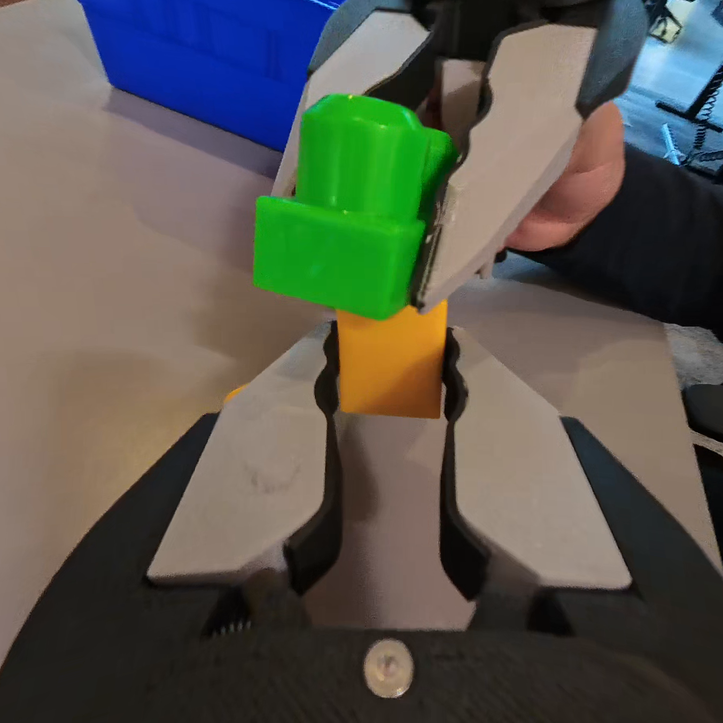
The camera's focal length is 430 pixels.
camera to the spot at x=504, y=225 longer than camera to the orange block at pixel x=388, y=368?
no
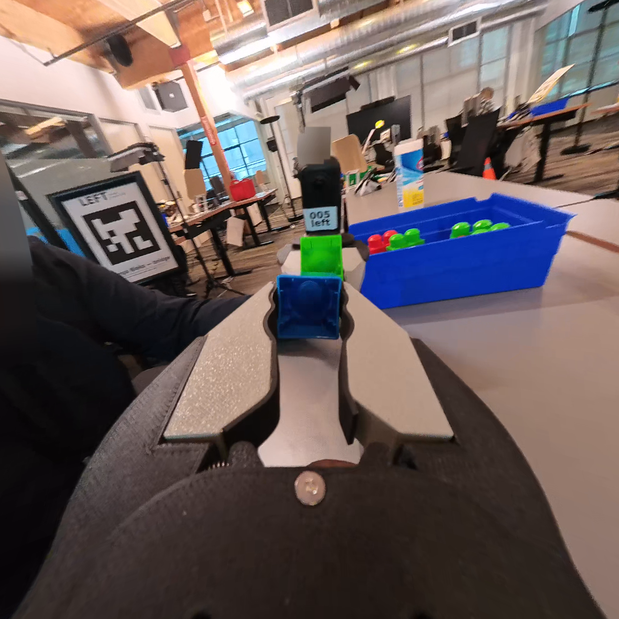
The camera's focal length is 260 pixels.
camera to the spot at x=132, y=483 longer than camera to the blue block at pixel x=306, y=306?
no
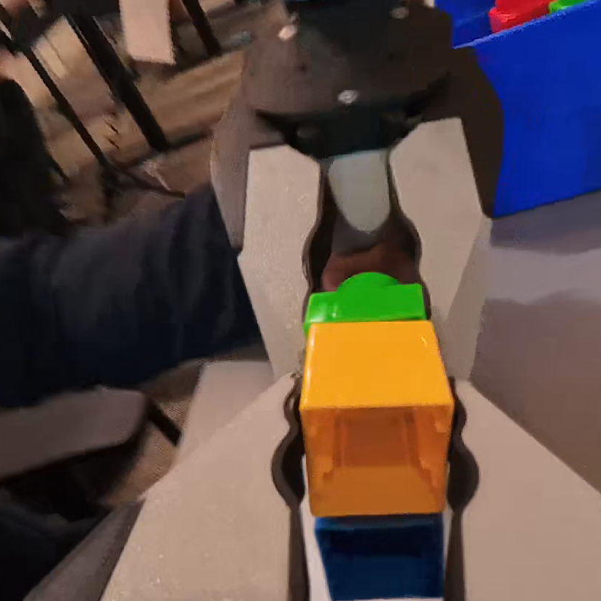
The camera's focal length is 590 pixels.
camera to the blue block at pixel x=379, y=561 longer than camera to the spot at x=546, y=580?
yes
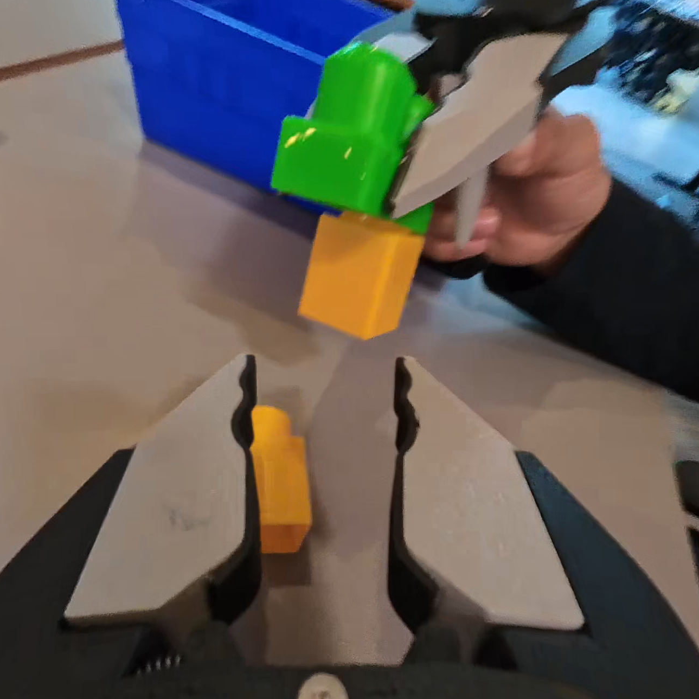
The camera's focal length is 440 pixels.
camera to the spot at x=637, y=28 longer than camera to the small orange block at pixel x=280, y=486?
yes
